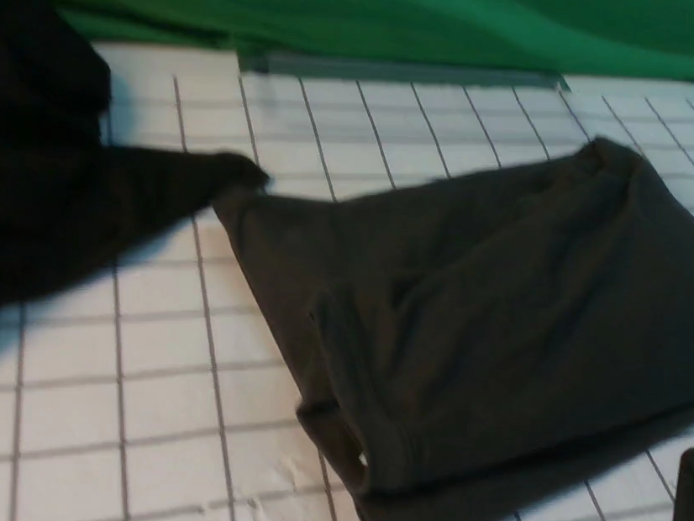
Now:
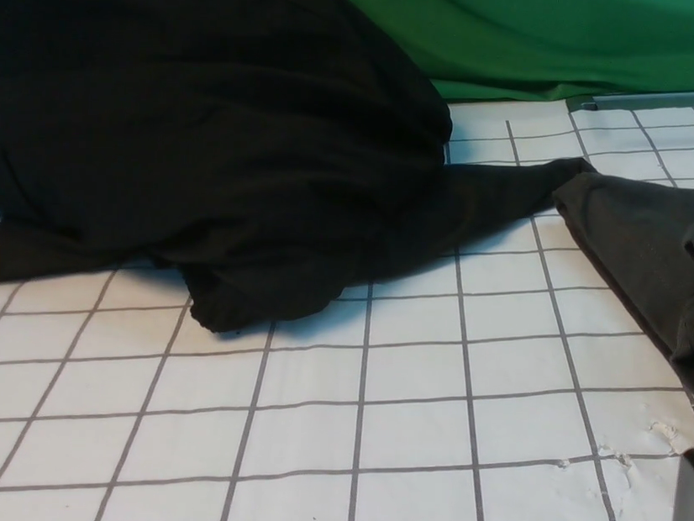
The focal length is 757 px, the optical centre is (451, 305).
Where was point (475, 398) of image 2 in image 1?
[129, 445]
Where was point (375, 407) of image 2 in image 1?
[30, 461]
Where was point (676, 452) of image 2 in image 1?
[297, 490]
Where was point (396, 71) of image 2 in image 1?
[39, 55]
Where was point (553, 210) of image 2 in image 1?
[213, 212]
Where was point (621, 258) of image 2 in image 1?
[269, 289]
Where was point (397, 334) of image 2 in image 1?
[52, 370]
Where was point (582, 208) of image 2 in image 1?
[237, 228]
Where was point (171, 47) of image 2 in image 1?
out of view
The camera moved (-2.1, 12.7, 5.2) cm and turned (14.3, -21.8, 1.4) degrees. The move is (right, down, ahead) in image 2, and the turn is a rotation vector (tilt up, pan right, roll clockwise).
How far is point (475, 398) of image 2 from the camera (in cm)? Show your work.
Match in image 1: (129, 445)
Lens distortion: small
With the camera's turn undone = (129, 445) rotated by (-14.3, 21.8, -1.4) degrees = (429, 640)
Shift in y = 640 - 398 = 242 px
Pixels from centre = 640 - 305 = 335 px
Depth = (focal length * move down - pixels from centre * move ahead) / shift = (757 * 12.7 - 335 * 5.2) / 242 = (9613.9 - 1742) / 242 = 7871.9 / 242 = 32.5 cm
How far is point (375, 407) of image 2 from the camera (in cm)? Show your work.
Match in image 1: (30, 461)
Lens distortion: small
With the camera's turn undone = (30, 461) rotated by (-14.3, 21.8, -1.4) degrees = (342, 648)
Shift in y = 648 - 407 = 241 px
Pixels from centre = 648 - 305 = 343 px
Depth = (focal length * move down - pixels from centre * move ahead) / shift = (757 * 12.7 - 343 * 5.2) / 241 = (9613.9 - 1783.6) / 241 = 7830.3 / 241 = 32.5 cm
